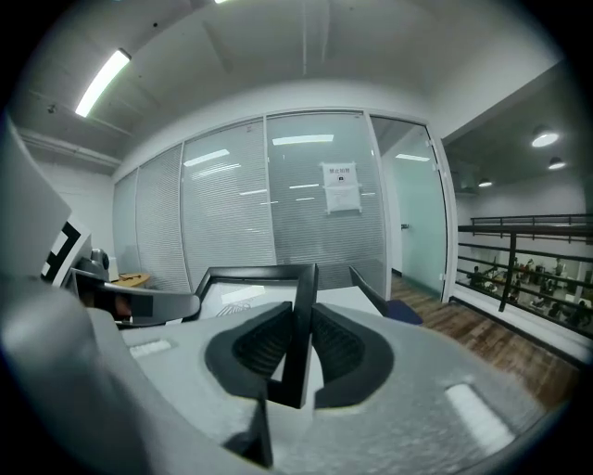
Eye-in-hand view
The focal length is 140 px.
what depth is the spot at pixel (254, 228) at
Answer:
roughly 1.35 m
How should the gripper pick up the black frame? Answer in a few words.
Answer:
Grip one edge gently.
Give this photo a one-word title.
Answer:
Office
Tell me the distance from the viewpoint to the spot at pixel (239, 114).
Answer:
roughly 1.30 m
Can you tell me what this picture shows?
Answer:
A gripper with two black ribbed fingers is held over a black rectangular frame on a white surface, in a room with a glass partition and a railing overlooking a lower floor.
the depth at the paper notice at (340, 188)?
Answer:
roughly 1.28 m
